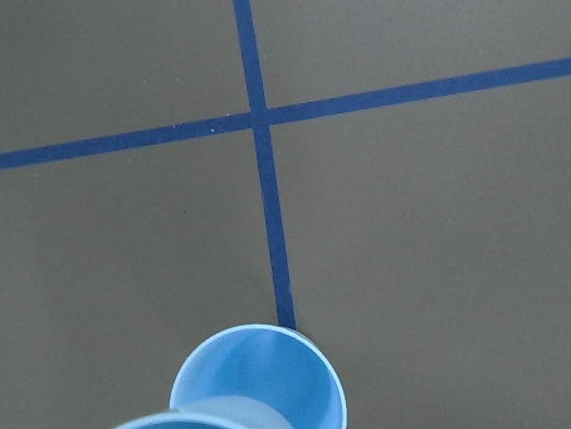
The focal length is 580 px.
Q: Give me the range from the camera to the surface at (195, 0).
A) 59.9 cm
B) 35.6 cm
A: B)
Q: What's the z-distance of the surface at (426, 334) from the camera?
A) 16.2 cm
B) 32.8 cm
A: B)
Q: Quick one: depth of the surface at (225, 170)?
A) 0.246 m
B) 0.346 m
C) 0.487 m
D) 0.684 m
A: B)
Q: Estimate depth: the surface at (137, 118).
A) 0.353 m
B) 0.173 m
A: A)
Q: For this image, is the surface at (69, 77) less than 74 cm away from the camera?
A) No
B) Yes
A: B)
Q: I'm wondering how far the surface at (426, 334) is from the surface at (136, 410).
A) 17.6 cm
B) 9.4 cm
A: A)
